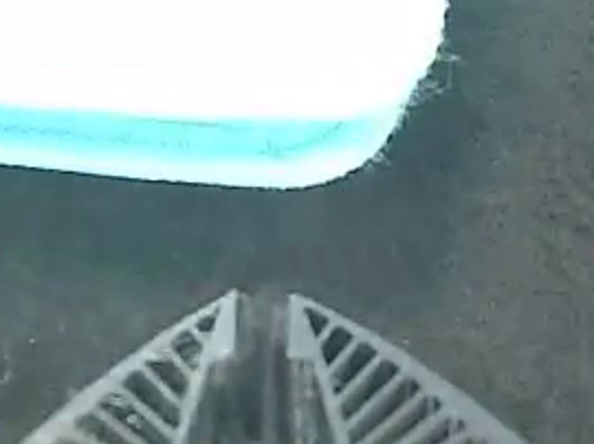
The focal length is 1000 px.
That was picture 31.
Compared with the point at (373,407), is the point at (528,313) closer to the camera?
nope
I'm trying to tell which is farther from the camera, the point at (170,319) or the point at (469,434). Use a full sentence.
In this photo, of the point at (170,319) and the point at (469,434), the more distant one is the point at (170,319).
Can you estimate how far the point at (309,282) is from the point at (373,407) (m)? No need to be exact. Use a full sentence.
distance from the point at (373,407) to the point at (309,282) is roughly 0.08 m
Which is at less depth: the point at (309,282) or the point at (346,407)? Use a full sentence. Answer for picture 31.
From the camera's viewpoint, the closer of the point at (309,282) and the point at (346,407) is the point at (346,407).
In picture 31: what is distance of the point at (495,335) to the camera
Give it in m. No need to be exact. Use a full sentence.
The camera sees the point at (495,335) at a depth of 0.19 m.
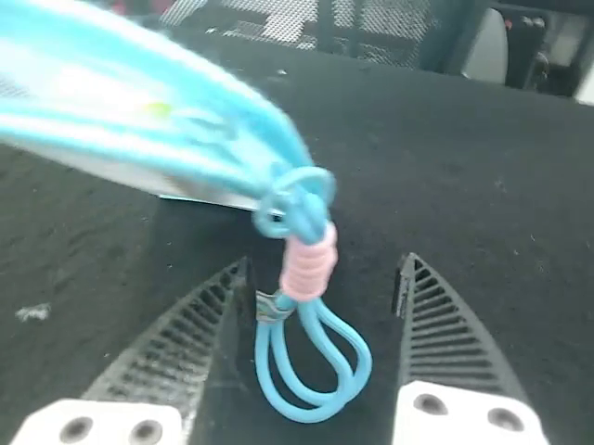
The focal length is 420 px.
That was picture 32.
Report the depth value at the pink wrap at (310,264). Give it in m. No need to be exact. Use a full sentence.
The camera depth at the pink wrap at (310,264) is 0.14 m.
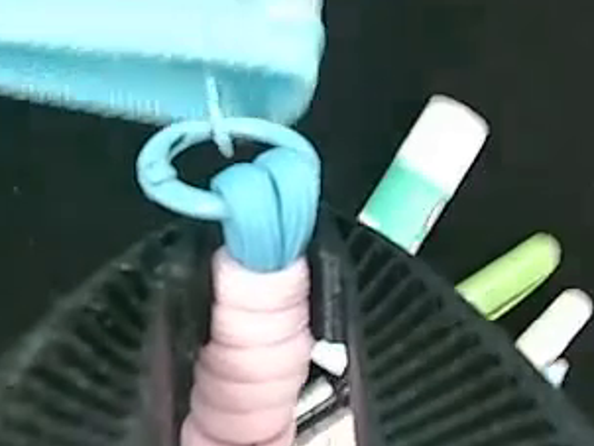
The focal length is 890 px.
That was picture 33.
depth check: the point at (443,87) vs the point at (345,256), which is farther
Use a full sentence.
Between the point at (443,87) and the point at (345,256), the object deeper in the scene is the point at (443,87).
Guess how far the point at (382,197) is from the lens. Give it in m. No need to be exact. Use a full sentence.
The image puts the point at (382,197) at a depth of 0.26 m.
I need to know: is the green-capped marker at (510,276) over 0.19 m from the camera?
yep
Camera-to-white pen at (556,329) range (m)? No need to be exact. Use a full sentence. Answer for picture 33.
The camera sees the white pen at (556,329) at a depth of 0.28 m.
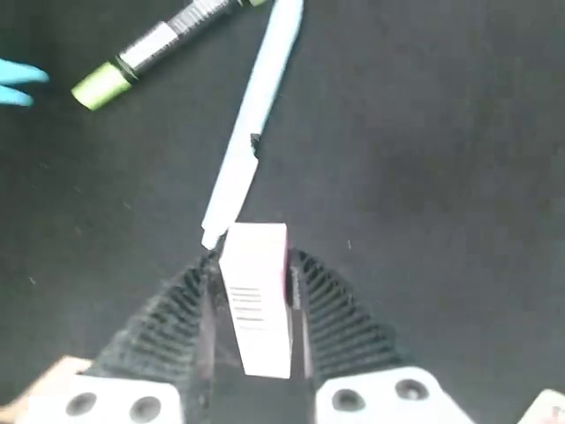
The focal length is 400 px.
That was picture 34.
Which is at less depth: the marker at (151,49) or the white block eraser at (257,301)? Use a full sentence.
Measured from the camera, the closer of the marker at (151,49) and the white block eraser at (257,301) is the white block eraser.
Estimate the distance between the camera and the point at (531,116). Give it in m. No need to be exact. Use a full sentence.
The range from the camera to the point at (531,116) is 0.24 m.
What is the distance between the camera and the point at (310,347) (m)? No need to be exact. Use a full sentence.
The distance between the lens and the point at (310,347) is 0.09 m.
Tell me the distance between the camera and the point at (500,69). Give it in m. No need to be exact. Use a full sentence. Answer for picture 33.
From the look of it, the point at (500,69) is 0.27 m from the camera.
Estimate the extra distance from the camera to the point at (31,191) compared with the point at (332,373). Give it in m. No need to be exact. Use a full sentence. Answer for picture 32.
The depth of the point at (31,191) minus the depth of the point at (332,373) comes out to 0.11 m.
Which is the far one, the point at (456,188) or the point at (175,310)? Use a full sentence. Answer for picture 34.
Between the point at (175,310) and the point at (456,188), the one that lies farther from the camera is the point at (456,188).
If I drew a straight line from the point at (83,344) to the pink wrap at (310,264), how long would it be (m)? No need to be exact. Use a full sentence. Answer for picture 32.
The pink wrap at (310,264) lies at a distance from the point at (83,344) of about 0.15 m.
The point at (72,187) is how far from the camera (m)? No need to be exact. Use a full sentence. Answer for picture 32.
The z-distance from the camera to the point at (72,187) is 0.32 m.
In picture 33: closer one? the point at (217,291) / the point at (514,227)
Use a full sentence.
Of the two, the point at (217,291) and the point at (514,227), the one nearest the camera is the point at (217,291).
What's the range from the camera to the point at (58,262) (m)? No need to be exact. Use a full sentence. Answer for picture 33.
Measured from the camera, the point at (58,262) is 0.25 m away.
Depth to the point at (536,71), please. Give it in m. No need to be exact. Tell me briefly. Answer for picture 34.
The camera depth at the point at (536,71) is 0.24 m.
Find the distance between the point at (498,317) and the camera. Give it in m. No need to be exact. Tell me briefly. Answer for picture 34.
The point at (498,317) is at a depth of 0.27 m.
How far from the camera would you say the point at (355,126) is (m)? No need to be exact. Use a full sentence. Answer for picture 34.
Along the camera's viewing axis, the point at (355,126) is 0.23 m out.
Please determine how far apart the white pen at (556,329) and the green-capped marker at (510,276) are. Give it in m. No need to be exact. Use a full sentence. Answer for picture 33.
The distance of the white pen at (556,329) from the green-capped marker at (510,276) is about 0.03 m.
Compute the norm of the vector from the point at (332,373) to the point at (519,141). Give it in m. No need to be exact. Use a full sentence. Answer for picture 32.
The distance of the point at (332,373) from the point at (519,141) is about 0.25 m.
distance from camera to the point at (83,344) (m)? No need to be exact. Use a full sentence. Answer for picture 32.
Along the camera's viewing axis, the point at (83,344) is 0.22 m out.
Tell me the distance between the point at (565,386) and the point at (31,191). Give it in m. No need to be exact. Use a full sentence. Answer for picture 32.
The distance of the point at (565,386) from the point at (31,191) is about 0.36 m.
